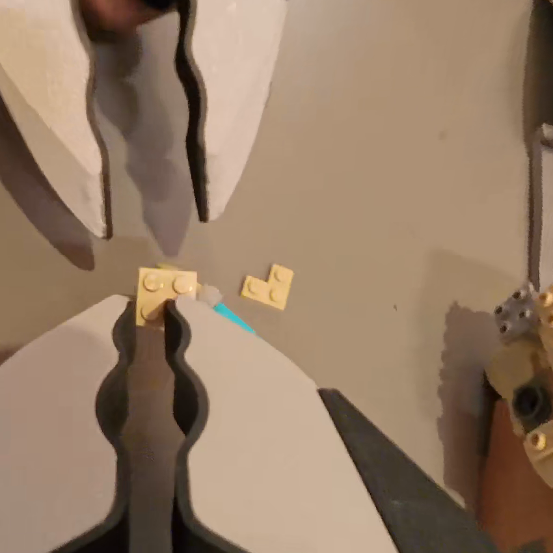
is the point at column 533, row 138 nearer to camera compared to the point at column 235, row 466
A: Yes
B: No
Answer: B
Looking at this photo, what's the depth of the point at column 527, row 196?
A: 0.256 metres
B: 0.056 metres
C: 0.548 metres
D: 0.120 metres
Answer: A
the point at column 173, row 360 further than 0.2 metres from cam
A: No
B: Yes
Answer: A
